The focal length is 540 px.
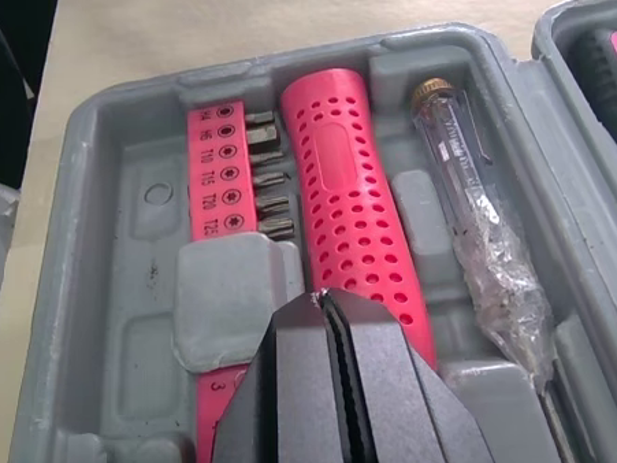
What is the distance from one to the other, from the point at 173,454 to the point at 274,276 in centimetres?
4.2

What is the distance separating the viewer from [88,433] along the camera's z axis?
10.9 cm

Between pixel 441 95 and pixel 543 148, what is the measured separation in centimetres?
3.2

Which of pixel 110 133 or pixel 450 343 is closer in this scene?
pixel 450 343

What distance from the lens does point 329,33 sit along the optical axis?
0.190 metres

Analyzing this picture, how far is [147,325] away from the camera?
0.422 feet

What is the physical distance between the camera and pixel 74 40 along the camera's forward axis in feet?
0.675

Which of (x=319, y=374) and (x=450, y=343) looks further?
(x=450, y=343)

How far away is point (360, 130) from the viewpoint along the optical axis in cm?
14.0

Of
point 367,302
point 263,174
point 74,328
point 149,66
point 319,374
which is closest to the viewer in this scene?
point 319,374

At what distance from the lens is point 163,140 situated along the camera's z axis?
158 millimetres

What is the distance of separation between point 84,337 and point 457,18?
6.11 inches

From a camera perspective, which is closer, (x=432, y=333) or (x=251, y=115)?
(x=432, y=333)

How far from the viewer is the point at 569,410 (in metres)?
0.101

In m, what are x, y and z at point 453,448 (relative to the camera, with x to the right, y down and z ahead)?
(0.016, 0.025, 0.061)

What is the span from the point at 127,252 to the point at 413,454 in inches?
4.05

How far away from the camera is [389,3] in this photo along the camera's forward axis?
19.6 cm

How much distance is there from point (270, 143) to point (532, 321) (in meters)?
0.079

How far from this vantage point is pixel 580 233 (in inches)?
4.62

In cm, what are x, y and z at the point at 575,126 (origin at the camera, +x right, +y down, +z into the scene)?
(6.5, -2.6, 13.7)

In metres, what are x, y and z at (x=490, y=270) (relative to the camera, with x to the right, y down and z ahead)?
(0.039, 0.009, 0.120)

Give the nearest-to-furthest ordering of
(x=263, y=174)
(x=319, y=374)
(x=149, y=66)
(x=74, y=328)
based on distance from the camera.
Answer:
(x=319, y=374) < (x=74, y=328) < (x=263, y=174) < (x=149, y=66)

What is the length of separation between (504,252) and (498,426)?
3.9 cm
